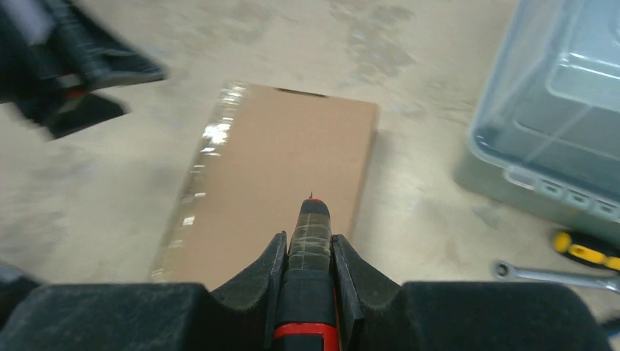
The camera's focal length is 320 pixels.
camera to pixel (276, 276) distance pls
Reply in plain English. It's roughly 9.8 centimetres from the lens.
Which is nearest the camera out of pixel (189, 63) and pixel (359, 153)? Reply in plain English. The nearer one is pixel (359, 153).
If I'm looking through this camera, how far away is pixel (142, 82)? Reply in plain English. I'd estimate 28.6 centimetres.
